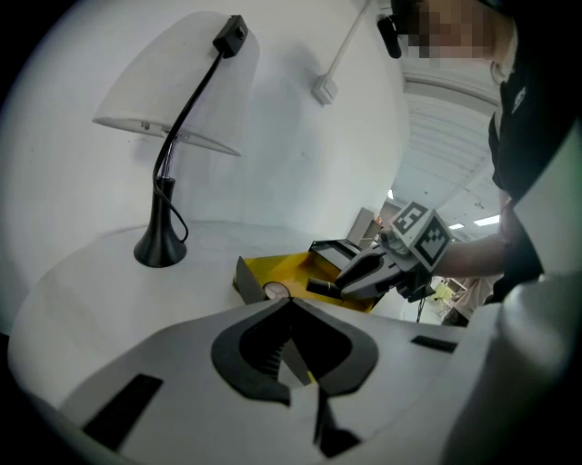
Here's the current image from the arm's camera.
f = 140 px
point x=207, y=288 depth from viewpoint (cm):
19.0
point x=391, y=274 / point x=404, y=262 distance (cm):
2.5
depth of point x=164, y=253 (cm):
18.3
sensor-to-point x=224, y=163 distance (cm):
33.8
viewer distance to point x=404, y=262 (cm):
15.8
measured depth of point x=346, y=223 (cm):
113.3
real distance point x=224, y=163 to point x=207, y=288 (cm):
32.0
